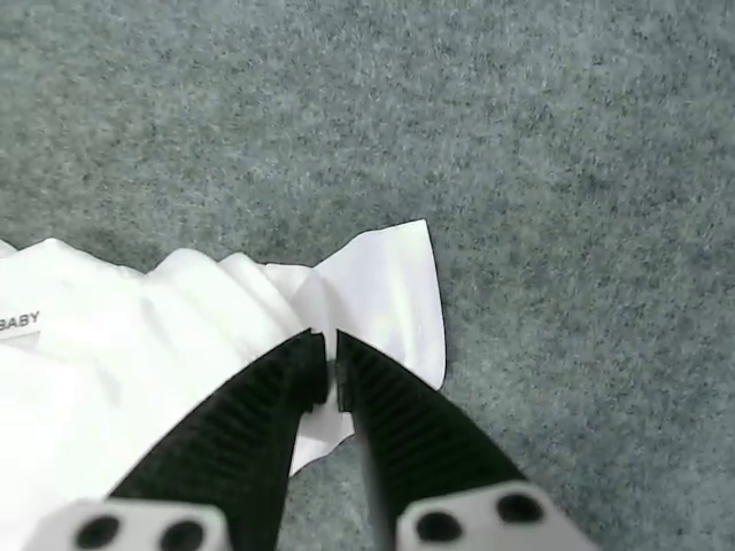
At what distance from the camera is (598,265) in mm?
199

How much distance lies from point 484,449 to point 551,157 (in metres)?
0.134

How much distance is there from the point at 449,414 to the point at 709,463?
17.3 centimetres

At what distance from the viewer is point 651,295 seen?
0.663 feet

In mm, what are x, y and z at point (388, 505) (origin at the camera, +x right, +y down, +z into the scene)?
(4, 37, 81)

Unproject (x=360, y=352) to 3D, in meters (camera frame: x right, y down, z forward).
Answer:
(0.000, 0.021, 0.127)

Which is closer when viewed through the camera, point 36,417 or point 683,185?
point 36,417

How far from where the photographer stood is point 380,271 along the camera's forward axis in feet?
0.626

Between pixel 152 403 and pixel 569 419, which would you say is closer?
pixel 152 403

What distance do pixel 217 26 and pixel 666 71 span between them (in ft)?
0.533

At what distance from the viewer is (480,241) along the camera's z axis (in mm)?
195

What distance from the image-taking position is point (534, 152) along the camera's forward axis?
193mm

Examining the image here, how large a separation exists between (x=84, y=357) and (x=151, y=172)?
0.218 feet

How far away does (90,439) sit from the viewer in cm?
16.4

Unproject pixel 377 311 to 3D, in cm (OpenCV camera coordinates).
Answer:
(0.6, 1.5, 18.5)

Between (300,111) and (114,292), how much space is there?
0.087 meters

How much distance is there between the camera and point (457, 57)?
18.8 cm

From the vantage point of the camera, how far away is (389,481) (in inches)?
3.36

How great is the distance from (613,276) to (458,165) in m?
0.073

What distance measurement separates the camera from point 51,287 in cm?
17.0

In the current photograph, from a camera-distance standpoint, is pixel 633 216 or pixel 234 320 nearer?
pixel 234 320
